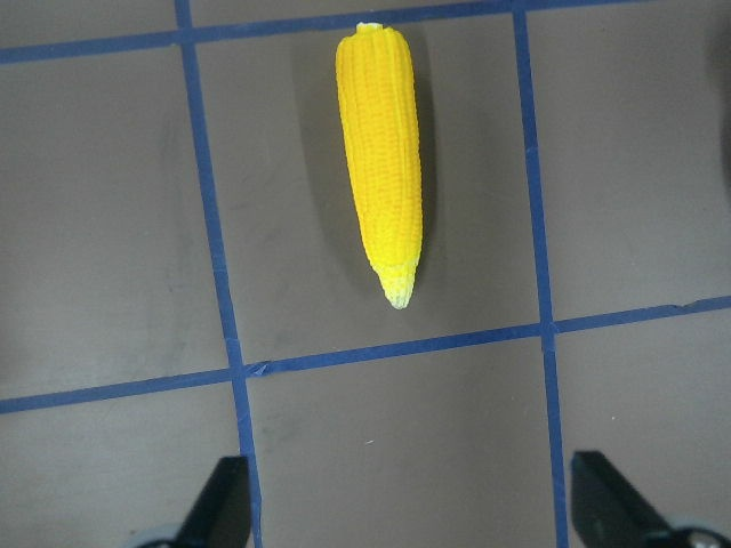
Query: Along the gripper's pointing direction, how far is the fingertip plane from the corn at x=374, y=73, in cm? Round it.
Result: 19 centimetres
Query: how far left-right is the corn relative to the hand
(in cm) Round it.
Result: 1 centimetre to the left
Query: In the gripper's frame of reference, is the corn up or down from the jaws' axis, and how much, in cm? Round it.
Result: 17 centimetres up
